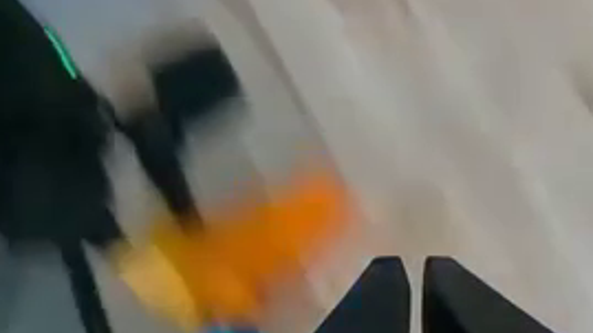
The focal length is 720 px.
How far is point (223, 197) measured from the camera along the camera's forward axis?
1.512 ft

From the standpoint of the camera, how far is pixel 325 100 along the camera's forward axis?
1.446 feet

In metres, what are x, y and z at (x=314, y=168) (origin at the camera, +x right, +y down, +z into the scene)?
(0.012, 0.001, 0.432)

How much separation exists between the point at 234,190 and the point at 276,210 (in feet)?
0.216

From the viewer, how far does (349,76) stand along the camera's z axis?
1.432 feet

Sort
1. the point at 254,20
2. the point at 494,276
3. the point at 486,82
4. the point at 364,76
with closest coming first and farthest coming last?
1. the point at 494,276
2. the point at 486,82
3. the point at 364,76
4. the point at 254,20

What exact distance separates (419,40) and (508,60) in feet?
0.183

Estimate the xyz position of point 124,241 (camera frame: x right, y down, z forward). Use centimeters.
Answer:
(-10.5, 4.6, 45.7)

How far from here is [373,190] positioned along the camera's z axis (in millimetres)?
406

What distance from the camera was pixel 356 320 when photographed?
0.082 m

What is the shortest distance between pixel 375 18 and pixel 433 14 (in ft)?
0.124

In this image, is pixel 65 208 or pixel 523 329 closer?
pixel 523 329

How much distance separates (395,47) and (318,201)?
10.7 centimetres

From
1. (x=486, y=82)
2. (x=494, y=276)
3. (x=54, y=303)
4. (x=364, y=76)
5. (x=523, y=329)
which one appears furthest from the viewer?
(x=54, y=303)

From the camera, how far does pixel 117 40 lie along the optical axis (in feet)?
1.816

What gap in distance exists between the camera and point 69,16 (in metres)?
0.591

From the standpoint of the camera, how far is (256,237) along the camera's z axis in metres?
0.401

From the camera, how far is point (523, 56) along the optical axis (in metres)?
0.382

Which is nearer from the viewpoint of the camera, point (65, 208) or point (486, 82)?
point (65, 208)

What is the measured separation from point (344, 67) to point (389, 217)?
10.1 centimetres

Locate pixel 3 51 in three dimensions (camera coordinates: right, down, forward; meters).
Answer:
(-0.128, -0.051, 0.328)

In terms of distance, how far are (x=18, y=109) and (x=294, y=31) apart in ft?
0.637

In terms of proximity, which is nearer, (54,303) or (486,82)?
(486,82)
